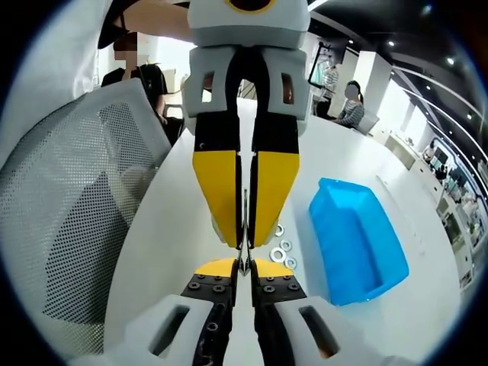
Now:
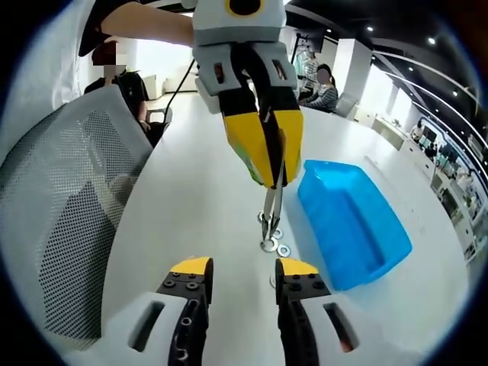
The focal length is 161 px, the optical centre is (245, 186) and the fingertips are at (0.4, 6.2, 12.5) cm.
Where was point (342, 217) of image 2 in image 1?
[348, 237]
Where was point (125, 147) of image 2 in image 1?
[143, 142]
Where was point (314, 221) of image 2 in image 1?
[322, 238]
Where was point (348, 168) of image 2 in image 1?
[358, 188]
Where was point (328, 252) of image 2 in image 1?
[331, 268]
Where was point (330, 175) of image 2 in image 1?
[341, 194]
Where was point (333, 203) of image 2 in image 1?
[341, 223]
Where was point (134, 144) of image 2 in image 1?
[152, 139]
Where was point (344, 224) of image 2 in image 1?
[349, 245]
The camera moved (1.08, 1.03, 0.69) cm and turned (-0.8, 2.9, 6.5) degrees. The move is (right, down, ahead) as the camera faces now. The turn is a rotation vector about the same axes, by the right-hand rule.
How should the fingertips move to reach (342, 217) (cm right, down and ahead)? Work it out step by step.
Match in image 1: (348, 237)
Lens distortion: too large to triangulate
Depth ≈ 13.8 cm
Right of the camera ≈ 9.7 cm
Down from the camera ≈ 3.1 cm
Offset = (right, down, depth) − fingertips = (9.7, 3.1, 13.8) − (0.4, 6.2, 12.5) = (9.3, -3.1, 1.3) cm
Between the fingers? no
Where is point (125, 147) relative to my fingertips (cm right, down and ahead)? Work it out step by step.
Match in image 1: (143, 142)
Lens distortion: too large to triangulate
Depth ≈ 21.3 cm
Right of the camera ≈ -20.4 cm
Down from the camera ≈ -6.7 cm
Offset = (right, down, depth) − fingertips = (-20.4, -6.7, 21.3) − (0.4, 6.2, 12.5) = (-20.8, -12.9, 8.8) cm
Between the fingers? no
